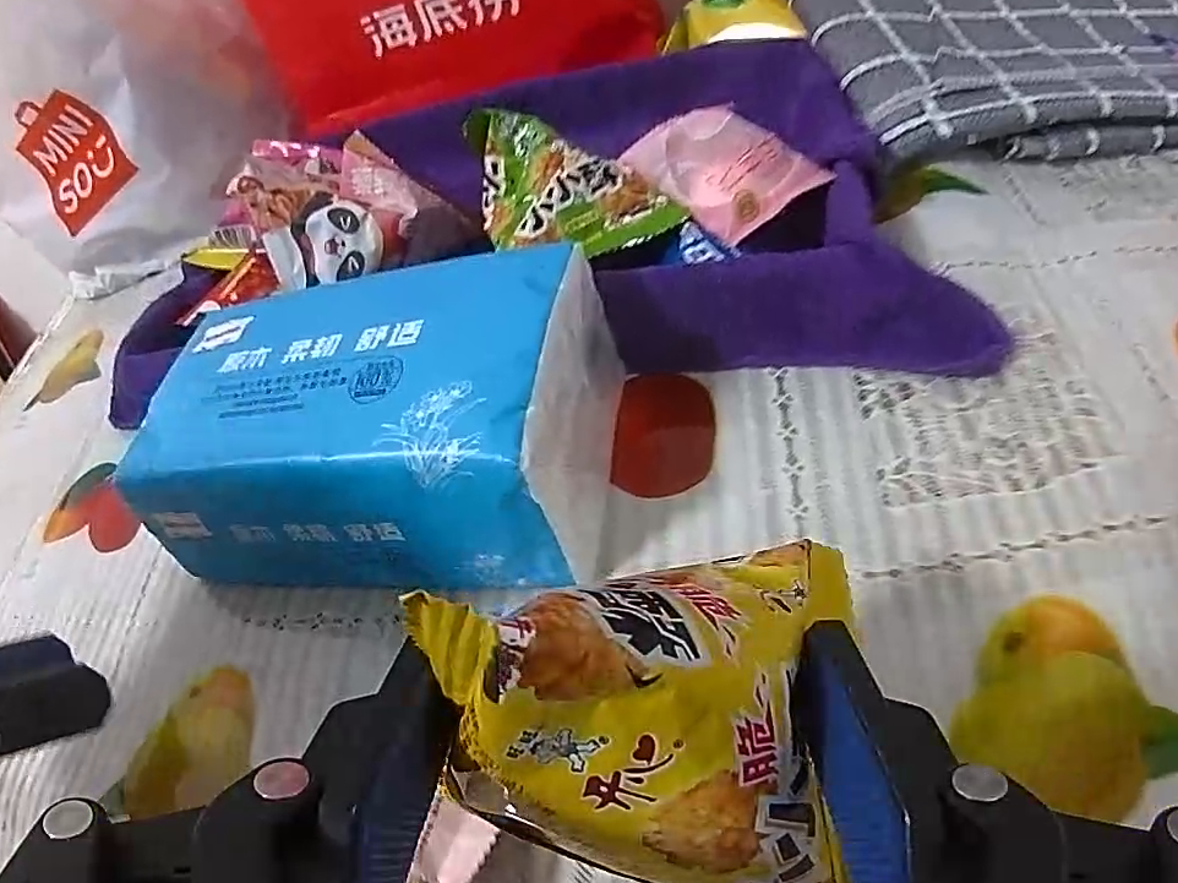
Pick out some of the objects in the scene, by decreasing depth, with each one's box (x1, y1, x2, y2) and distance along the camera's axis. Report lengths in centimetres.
1. purple cloth basket: [109, 263, 220, 430]; 29.5 cm
2. pink candy wrapper: [228, 133, 479, 290]; 28.5 cm
3. pink snack bag: [621, 107, 833, 245]; 25.5 cm
4. purple cloth basket: [365, 39, 1010, 375]; 22.2 cm
5. blue tissue pack: [115, 245, 622, 589]; 17.8 cm

